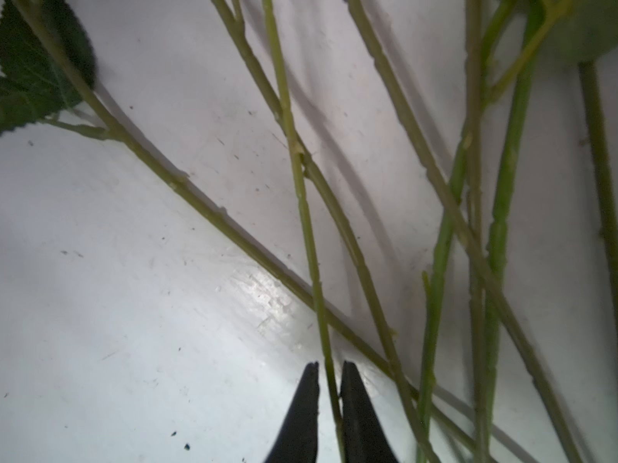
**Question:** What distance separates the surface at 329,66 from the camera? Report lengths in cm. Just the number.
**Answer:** 9.2

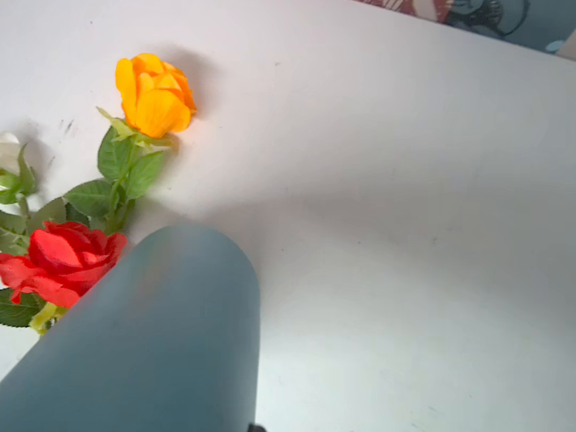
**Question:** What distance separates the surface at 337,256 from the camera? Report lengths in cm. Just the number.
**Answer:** 28.6

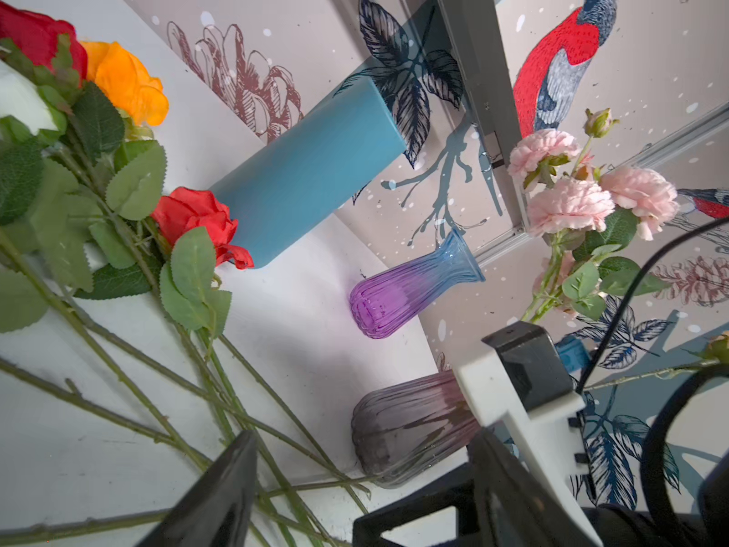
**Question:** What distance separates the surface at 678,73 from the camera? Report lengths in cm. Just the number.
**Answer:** 69.6

